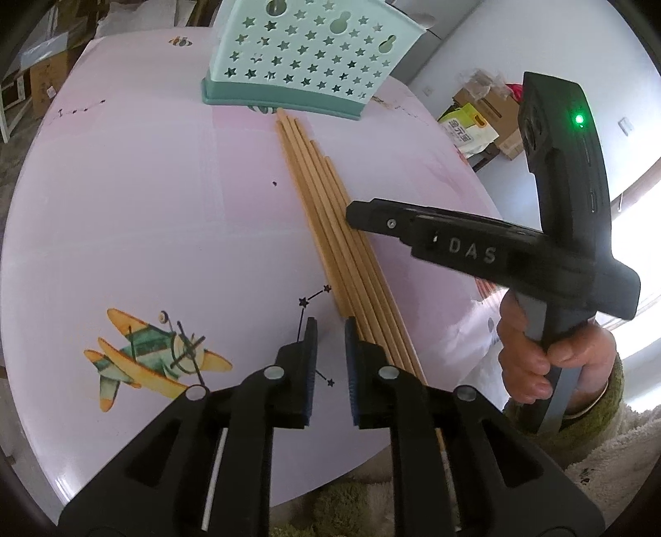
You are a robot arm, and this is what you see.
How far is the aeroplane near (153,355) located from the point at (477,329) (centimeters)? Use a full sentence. The point at (477,329) lies at a distance from the aeroplane near (153,355) of about 24.0 centimeters.
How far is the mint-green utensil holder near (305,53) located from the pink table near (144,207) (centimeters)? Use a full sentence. The pink table near (144,207) lies at a distance from the mint-green utensil holder near (305,53) of about 18.0 centimeters.
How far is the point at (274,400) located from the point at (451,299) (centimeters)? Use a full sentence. The point at (451,299) lies at a distance from the point at (274,400) of about 17.7 centimeters.
